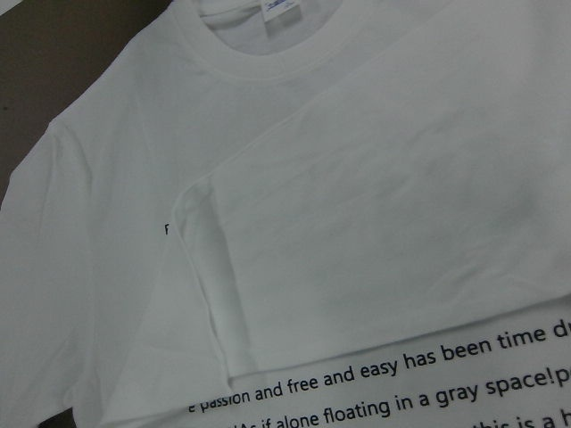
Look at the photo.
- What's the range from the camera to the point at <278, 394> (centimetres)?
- 28.3 centimetres
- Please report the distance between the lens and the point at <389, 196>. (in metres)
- 0.274 metres
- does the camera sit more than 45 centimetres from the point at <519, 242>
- No
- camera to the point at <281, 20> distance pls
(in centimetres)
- 32.5 centimetres
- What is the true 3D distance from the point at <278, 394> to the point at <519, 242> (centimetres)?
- 18.3 centimetres
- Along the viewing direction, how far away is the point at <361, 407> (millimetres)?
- 263 millimetres
